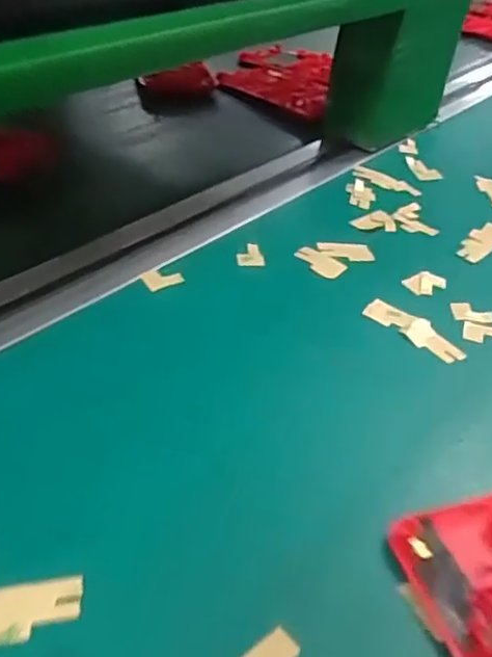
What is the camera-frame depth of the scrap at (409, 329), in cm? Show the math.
Opposite edges: (369, 302), (464, 359)
Physical size parallel to the image plane: about 5.0 cm
Size in the image = sqrt((464 - 369)^2 + (359 - 302)^2) = 111 px
Focal length: about 640 px
Distance = focal length * physical size / size in the image = 640 * 5.0 / 111 = 28.8 cm
